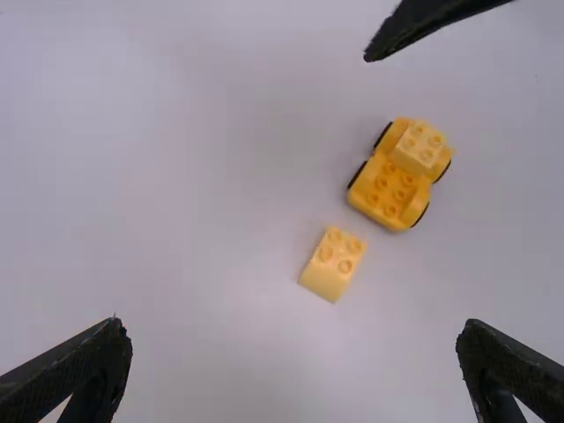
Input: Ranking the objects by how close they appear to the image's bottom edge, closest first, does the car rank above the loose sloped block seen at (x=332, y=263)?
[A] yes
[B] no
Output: B
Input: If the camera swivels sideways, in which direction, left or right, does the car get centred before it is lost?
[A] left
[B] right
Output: B
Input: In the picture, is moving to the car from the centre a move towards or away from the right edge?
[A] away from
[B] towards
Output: B
